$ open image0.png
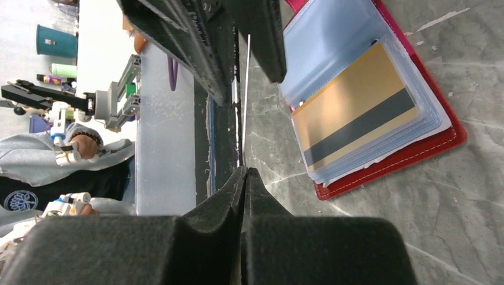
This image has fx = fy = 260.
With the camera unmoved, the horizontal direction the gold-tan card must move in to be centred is left.
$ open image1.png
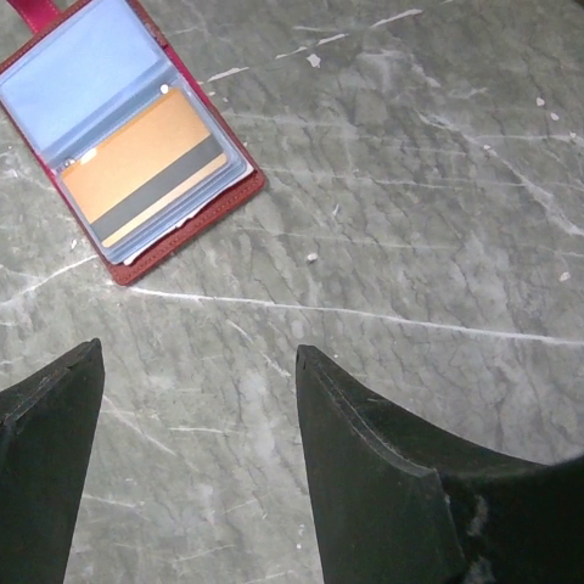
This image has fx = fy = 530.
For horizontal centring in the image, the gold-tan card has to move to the right.
